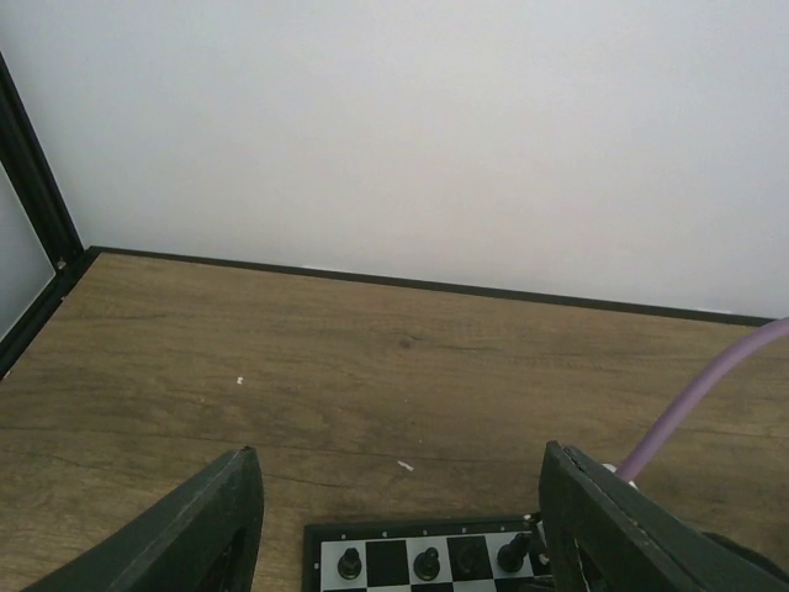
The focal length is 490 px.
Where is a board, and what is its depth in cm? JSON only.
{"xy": [466, 545], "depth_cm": 37.1}
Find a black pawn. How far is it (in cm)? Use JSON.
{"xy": [425, 564], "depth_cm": 35.1}
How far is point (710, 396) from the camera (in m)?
0.533
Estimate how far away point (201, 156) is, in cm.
52.5
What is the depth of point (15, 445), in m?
0.401
